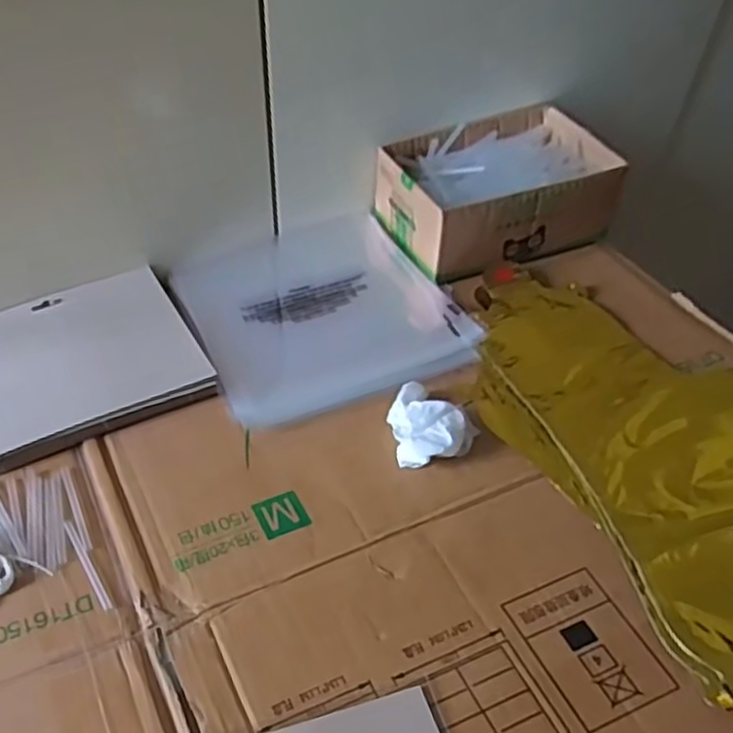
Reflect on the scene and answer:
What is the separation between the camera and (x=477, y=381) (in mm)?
595

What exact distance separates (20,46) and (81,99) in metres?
0.06

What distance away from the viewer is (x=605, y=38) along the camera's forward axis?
836mm

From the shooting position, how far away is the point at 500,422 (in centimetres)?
56.8

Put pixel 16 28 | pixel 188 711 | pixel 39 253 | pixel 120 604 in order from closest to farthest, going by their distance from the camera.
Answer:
pixel 188 711 → pixel 120 604 → pixel 16 28 → pixel 39 253

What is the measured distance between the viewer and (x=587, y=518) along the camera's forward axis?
1.632 ft

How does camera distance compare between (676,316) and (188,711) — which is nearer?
(188,711)

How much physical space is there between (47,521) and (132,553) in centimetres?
7.0

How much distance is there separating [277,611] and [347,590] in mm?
48

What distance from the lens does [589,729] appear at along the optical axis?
393 millimetres

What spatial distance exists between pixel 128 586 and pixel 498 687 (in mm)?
243

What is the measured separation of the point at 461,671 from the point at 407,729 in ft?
0.17

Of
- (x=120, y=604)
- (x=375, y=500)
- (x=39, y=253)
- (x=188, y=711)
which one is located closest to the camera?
(x=188, y=711)

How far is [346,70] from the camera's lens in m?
0.77

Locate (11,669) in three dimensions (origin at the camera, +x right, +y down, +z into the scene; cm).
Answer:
(-22.1, 18.8, 39.5)

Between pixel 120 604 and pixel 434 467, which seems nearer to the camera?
pixel 120 604

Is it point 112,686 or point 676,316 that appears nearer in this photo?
point 112,686

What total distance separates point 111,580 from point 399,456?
0.22m

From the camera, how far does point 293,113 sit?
741mm

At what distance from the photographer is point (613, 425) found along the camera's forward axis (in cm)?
56.8

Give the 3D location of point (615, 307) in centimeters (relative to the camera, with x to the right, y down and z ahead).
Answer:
(21.3, -4.1, 67.7)

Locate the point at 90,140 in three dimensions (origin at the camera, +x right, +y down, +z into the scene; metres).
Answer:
(-0.257, -0.199, 0.691)

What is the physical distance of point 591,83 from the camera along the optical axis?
2.828 feet
